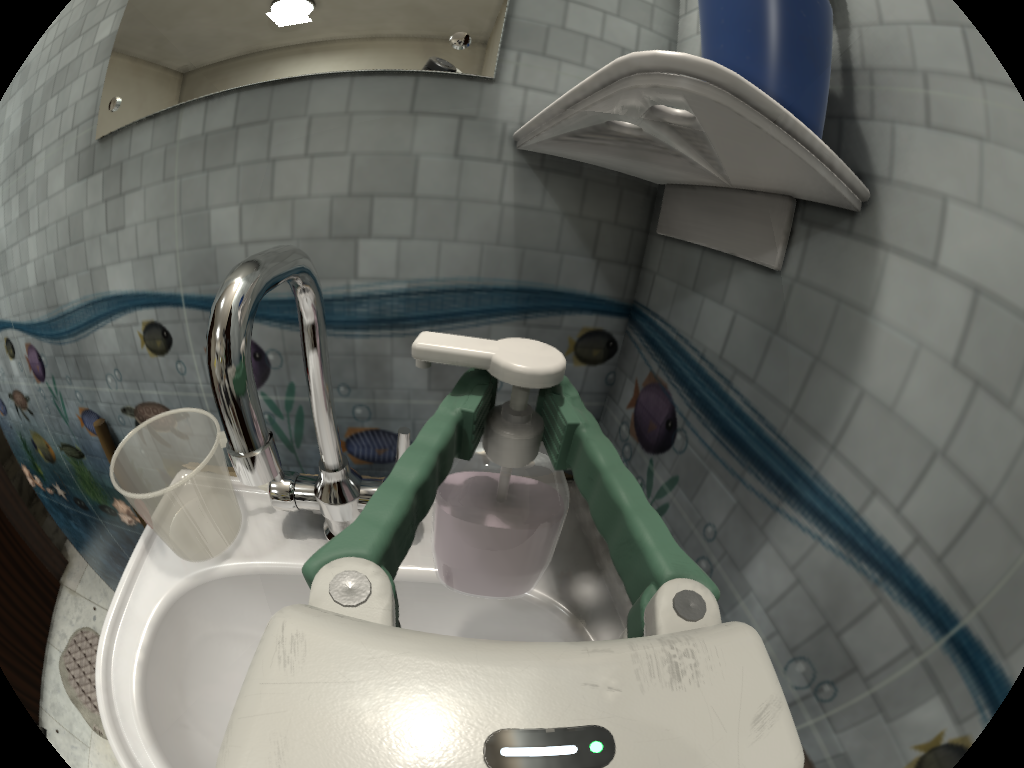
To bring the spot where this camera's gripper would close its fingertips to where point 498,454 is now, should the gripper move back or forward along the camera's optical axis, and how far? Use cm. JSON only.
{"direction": "back", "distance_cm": 2.0}

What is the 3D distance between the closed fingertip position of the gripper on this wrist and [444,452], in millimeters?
64

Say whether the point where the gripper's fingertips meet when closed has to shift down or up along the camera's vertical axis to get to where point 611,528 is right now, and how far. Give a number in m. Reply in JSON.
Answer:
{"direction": "down", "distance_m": 0.040}

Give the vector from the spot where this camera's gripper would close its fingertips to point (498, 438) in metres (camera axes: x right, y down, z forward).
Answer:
(-0.008, 0.017, -0.023)

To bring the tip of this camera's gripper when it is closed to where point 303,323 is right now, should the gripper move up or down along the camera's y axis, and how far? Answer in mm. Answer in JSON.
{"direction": "up", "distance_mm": 46}

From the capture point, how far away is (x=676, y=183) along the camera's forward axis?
227 millimetres

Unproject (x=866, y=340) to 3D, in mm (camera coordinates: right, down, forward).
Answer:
(163, -20, 103)

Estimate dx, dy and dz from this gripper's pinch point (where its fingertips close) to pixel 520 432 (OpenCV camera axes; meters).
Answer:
(0.002, 0.014, -0.024)

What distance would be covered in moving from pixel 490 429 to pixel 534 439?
20mm

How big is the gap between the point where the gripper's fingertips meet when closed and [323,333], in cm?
13.6

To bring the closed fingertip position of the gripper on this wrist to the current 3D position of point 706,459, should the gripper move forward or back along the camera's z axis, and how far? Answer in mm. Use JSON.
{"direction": "forward", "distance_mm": 38}

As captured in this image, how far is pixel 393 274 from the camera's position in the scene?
0.847ft

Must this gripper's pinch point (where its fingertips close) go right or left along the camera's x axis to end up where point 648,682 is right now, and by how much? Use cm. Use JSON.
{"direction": "right", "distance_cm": 2.1}

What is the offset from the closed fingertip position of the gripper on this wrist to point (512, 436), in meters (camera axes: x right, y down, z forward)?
(-0.002, 0.016, -0.026)

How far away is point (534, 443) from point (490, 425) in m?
0.021

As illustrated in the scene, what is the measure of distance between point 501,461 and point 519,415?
0.076ft

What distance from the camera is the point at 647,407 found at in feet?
0.947

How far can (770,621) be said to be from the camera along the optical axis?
13.4cm

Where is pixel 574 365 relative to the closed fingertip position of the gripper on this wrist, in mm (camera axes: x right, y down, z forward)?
(58, -25, 156)

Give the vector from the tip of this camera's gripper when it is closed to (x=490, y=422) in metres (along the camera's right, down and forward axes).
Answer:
(-0.012, 0.010, -0.020)
